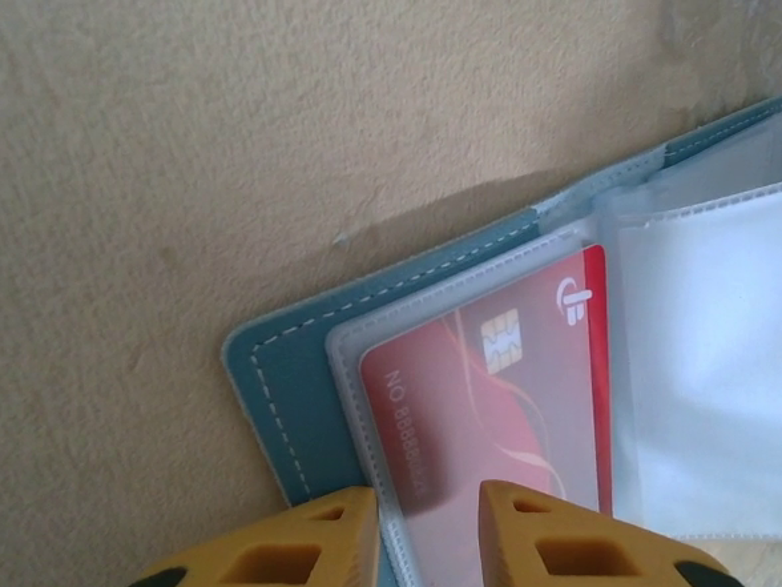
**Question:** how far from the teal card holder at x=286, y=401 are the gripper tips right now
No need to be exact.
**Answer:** 3 cm

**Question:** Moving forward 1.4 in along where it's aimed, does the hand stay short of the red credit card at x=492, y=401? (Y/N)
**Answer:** N

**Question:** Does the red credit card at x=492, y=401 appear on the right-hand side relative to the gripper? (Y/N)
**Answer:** Y

